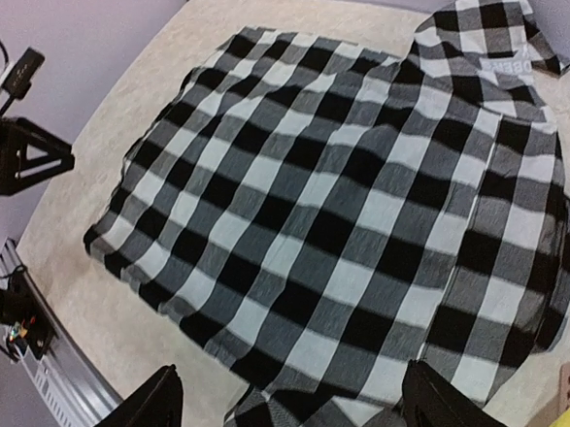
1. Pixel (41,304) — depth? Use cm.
45.0
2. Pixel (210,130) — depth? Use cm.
44.3
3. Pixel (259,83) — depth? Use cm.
45.7
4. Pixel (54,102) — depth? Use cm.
53.6
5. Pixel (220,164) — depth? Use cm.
41.0
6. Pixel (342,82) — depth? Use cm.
41.0
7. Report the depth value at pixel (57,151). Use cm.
27.6
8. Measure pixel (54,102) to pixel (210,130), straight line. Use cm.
39.2
